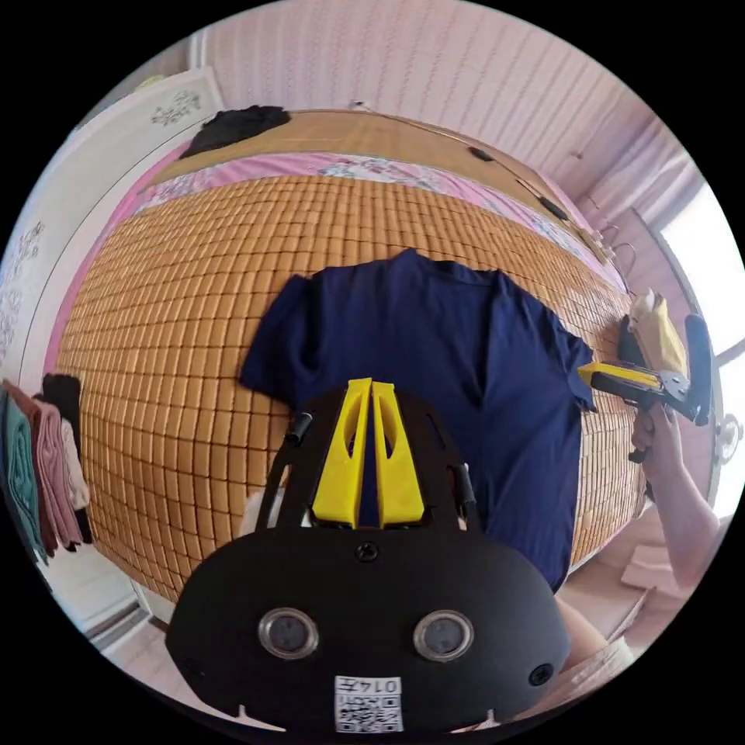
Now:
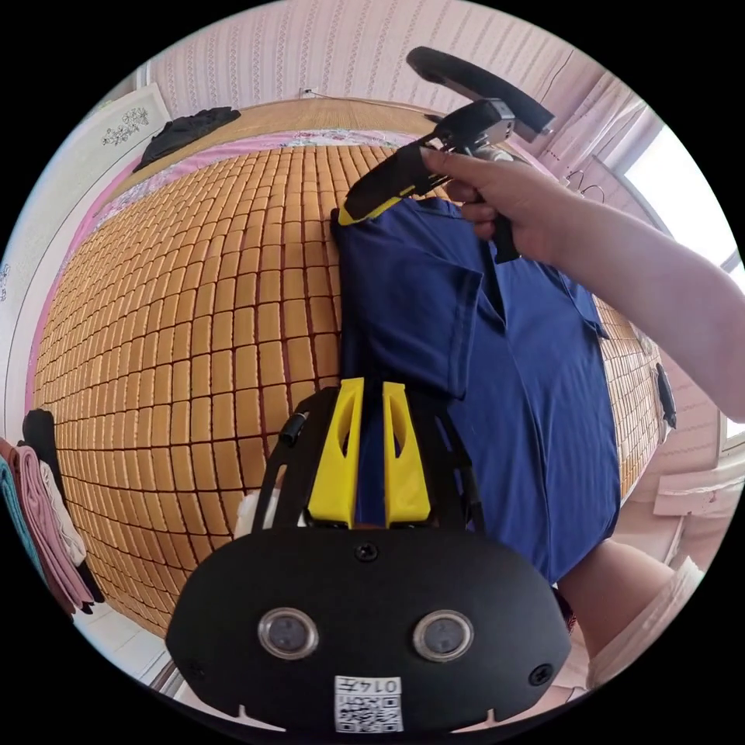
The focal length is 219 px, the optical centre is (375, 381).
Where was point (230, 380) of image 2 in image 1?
[245, 408]
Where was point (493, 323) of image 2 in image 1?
[471, 396]
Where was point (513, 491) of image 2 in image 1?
hidden
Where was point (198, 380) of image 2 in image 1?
[220, 401]
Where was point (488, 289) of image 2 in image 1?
[477, 360]
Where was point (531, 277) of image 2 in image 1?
[526, 349]
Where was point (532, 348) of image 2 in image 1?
[505, 420]
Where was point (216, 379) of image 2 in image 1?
[235, 405]
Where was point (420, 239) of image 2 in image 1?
[424, 305]
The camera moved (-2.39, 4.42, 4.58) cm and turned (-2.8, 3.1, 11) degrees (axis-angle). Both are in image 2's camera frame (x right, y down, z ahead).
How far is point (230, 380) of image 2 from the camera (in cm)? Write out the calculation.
In image 1: (245, 408)
Lens distortion: too large to triangulate
Estimated depth ≈ 14.7 cm
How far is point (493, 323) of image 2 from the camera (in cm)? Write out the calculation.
In image 1: (471, 396)
Lens distortion: too large to triangulate
Estimated depth ≈ 20.9 cm
